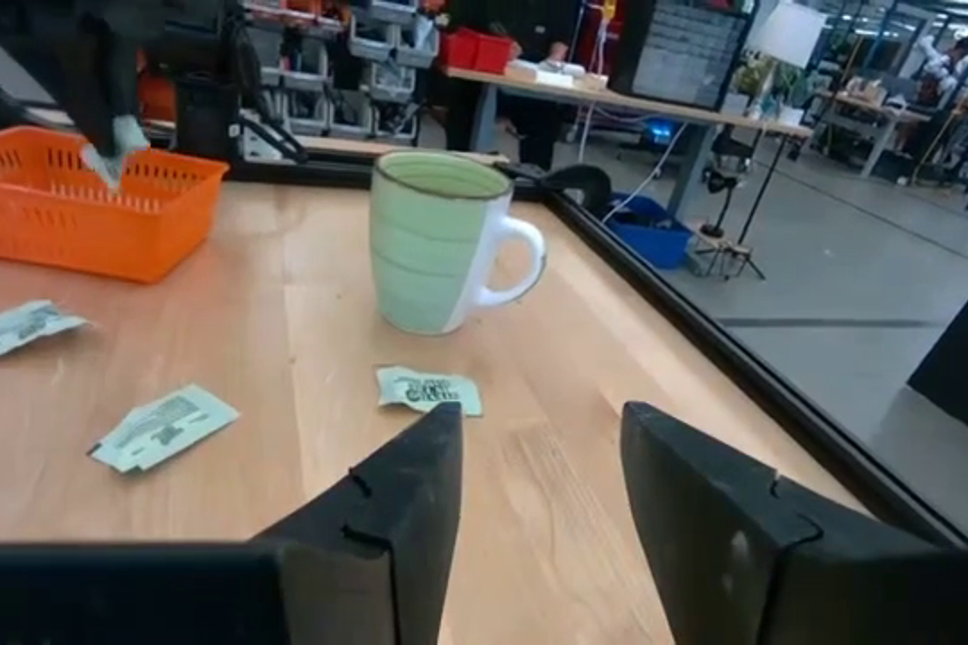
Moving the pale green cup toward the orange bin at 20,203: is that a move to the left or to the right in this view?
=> left
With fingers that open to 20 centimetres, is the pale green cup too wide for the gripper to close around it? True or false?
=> false
